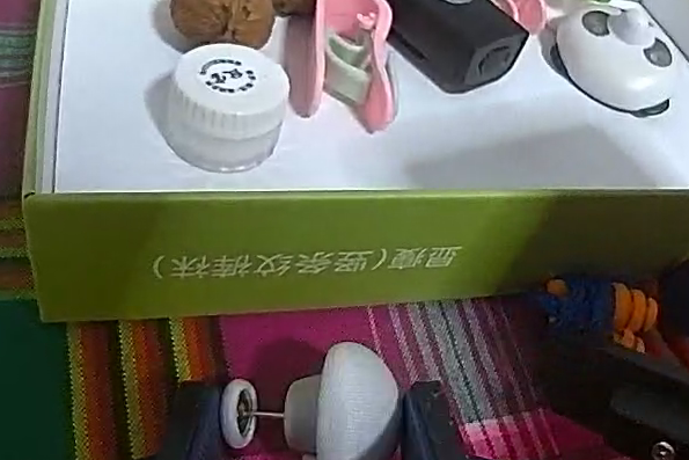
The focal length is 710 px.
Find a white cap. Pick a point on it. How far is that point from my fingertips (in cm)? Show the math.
Where the fingertips would meet: pixel (308, 408), depth ≈ 13.1 cm
White cap: pixel (228, 96), depth ≈ 15.3 cm
Forward = object depth − fingertip depth = 15.3 − 13.1 = 2.2 cm
Right of the fingertips ≈ -1.7 cm
Down from the fingertips ≈ -6.2 cm
Distance = √(forward² + right² + down²) = √(2.2² + (-1.7)² + (-6.2)²) = 6.8 cm
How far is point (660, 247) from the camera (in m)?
0.154
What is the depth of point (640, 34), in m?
0.214
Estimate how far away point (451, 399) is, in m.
0.140
